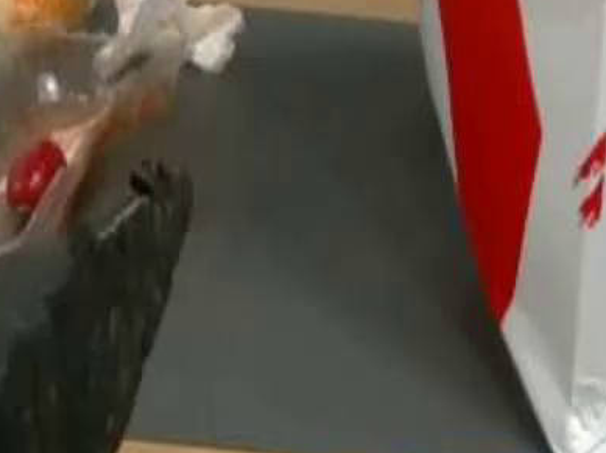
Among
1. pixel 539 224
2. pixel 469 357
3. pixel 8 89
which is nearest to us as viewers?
pixel 539 224

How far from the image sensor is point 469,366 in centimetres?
29.3

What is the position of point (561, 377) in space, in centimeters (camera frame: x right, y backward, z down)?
(8.6, -24.3, 3.8)

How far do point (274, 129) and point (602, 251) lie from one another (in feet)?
0.82

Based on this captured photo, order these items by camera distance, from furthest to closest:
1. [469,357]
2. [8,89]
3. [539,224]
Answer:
[8,89]
[469,357]
[539,224]

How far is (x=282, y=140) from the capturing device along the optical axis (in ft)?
1.44

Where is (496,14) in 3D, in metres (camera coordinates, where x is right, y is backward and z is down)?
(0.064, -0.243, -0.053)

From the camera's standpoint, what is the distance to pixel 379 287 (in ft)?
1.10

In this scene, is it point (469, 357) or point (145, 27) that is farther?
point (145, 27)

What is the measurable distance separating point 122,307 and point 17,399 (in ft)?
0.08

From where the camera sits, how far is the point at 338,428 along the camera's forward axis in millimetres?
272

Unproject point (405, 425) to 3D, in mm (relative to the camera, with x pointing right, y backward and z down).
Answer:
(38, -272, 54)

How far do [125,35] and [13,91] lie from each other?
0.07 metres

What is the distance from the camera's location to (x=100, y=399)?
4.29 inches

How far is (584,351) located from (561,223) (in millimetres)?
32

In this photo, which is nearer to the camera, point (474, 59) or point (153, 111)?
point (474, 59)

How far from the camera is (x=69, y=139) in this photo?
399 millimetres

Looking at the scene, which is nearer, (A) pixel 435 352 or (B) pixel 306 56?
(A) pixel 435 352

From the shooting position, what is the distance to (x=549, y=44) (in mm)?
224

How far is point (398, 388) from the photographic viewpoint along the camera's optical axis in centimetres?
28.6

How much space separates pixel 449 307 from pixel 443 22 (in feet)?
0.32

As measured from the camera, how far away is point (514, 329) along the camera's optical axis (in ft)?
0.87

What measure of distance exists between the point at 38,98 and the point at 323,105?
0.16 m
